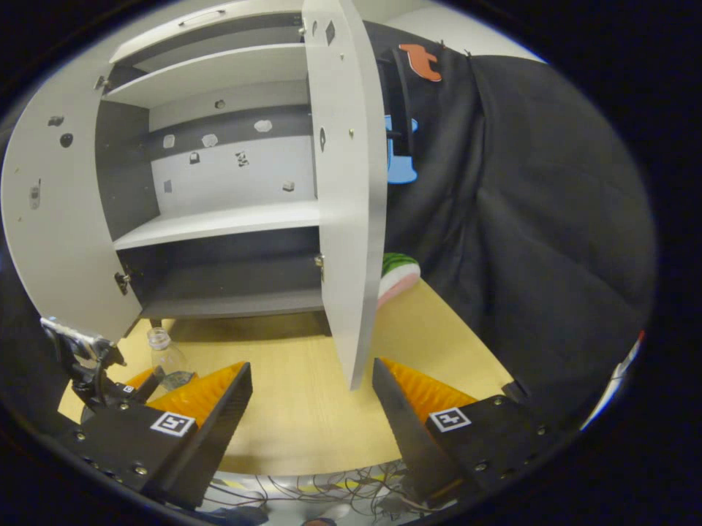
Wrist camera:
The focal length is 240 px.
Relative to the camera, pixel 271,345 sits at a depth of 51.5 centimeters.
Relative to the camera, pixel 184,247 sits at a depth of 60.2 centimeters.
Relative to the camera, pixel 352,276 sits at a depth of 24.1 centimeters.
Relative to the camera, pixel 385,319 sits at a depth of 61.9 centimeters.
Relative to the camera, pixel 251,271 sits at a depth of 61.2 centimeters.
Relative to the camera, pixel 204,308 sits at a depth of 45.0 centimeters.
